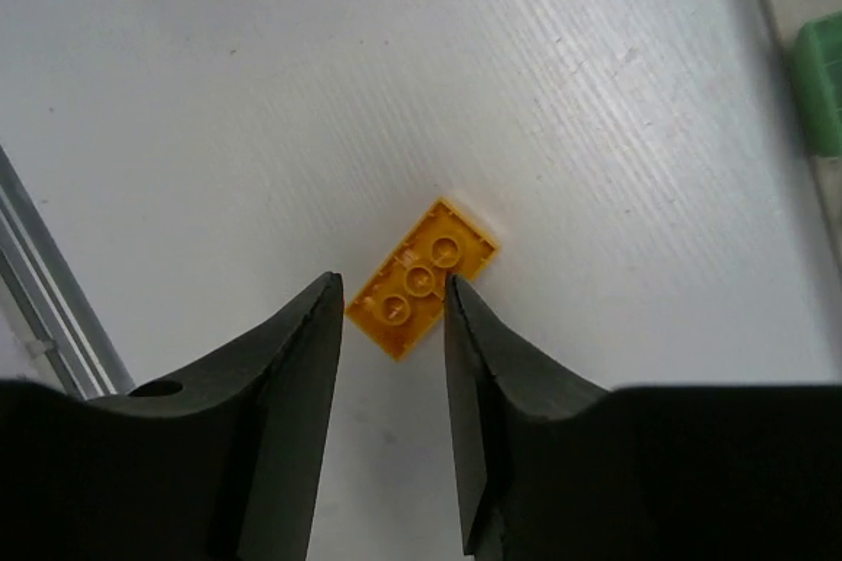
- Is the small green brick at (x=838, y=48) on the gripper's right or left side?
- Right.
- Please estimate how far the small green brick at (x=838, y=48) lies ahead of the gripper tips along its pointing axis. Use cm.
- 8.7 centimetres.
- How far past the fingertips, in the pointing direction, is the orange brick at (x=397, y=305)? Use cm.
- 4.0 centimetres.
